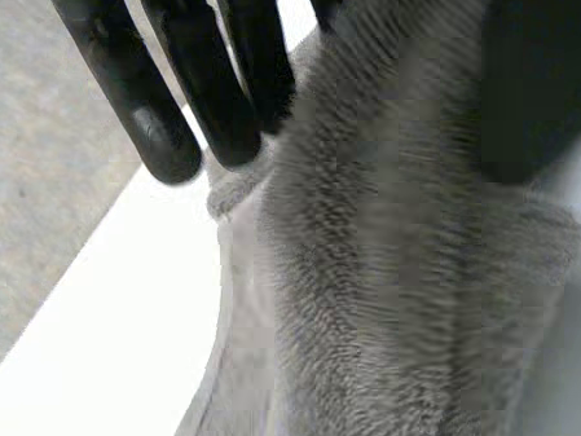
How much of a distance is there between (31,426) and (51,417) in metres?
0.039

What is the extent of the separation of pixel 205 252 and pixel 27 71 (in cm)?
41.1

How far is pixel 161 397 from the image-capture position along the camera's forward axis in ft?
1.044

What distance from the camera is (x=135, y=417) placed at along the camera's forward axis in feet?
1.083

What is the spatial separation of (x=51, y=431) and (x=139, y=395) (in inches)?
5.11

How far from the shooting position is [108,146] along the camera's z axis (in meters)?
0.690

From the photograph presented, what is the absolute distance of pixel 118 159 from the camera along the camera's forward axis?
69.9 cm

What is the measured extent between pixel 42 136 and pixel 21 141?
24 mm

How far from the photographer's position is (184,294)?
0.373 meters

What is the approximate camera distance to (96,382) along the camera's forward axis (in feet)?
1.323

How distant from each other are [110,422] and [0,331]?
41.1 cm

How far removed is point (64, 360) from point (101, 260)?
5.07 inches

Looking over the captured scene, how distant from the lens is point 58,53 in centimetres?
64.1

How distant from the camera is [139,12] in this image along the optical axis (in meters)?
0.669

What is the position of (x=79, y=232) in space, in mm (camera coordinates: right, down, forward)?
(-281, 18, 694)

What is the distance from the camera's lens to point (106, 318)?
0.464 m

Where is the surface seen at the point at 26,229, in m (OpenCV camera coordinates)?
(-0.336, 0.014, 0.665)

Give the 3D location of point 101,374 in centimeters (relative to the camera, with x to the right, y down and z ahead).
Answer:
(-14.5, 12.0, 40.4)
